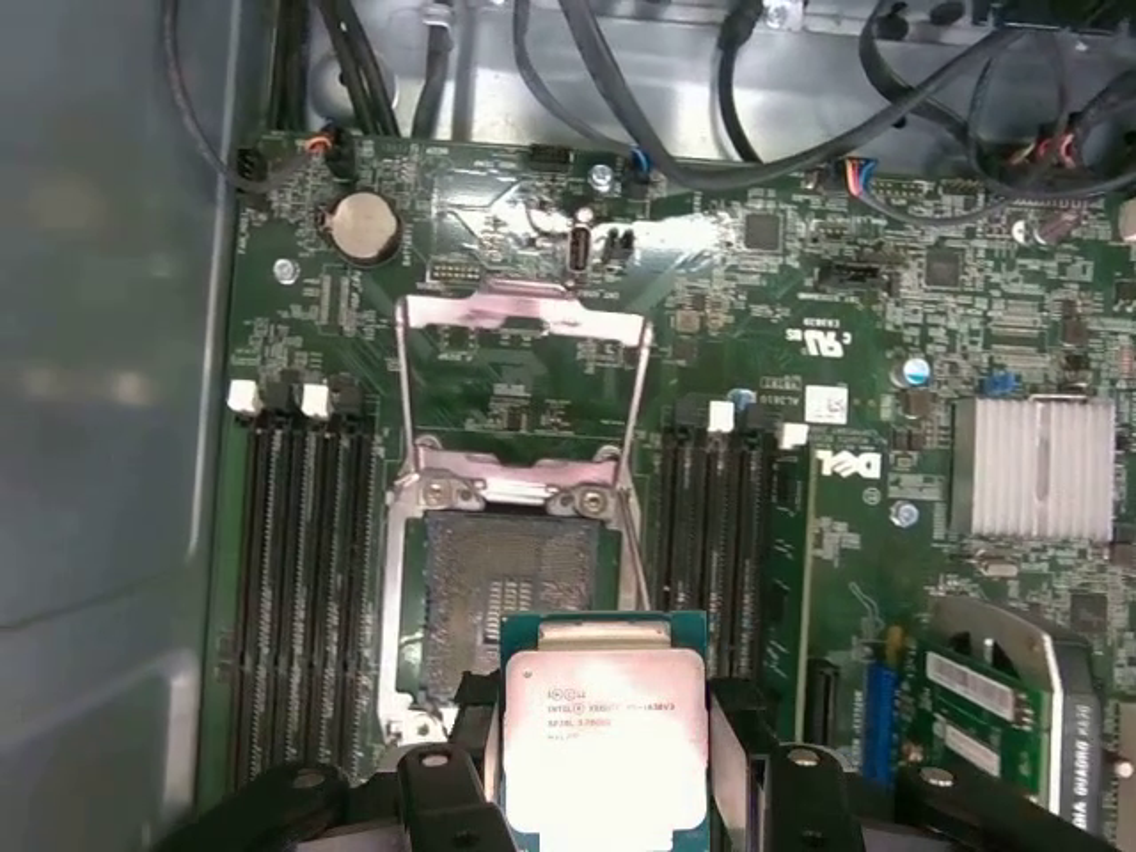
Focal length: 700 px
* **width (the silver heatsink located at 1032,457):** 4.8 centimeters.
